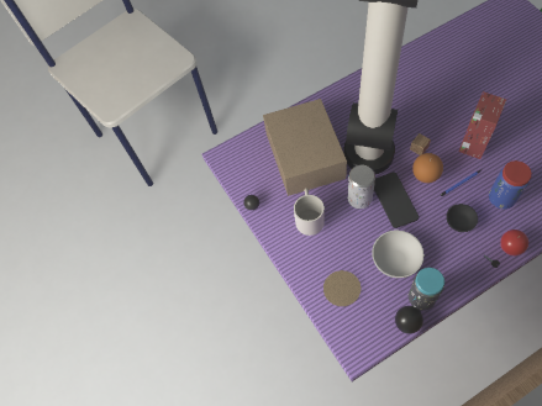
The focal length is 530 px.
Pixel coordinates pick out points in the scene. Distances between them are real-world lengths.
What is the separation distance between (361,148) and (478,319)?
3.217 ft

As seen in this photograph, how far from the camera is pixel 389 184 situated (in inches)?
55.77

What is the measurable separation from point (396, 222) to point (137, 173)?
1.421 metres

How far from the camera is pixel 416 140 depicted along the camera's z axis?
144.0 cm

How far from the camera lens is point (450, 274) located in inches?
50.65

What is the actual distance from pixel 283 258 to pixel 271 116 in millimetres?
392

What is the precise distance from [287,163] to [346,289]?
359 mm

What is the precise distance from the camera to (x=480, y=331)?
1.927 meters

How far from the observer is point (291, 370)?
1937 mm

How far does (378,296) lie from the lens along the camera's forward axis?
1.280 metres

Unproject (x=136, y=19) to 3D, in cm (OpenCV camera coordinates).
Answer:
(-53.2, -73.3, 222.1)

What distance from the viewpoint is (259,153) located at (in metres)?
1.516

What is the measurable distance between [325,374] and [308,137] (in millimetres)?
961

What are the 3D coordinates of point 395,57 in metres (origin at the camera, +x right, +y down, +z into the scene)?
(0.275, -0.317, 1.160)

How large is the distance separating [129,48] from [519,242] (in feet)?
5.317

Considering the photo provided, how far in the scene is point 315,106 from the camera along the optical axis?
1458mm

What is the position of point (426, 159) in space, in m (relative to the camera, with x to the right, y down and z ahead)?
(0.409, -0.113, 1.366)

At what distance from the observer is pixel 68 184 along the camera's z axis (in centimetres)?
243.6
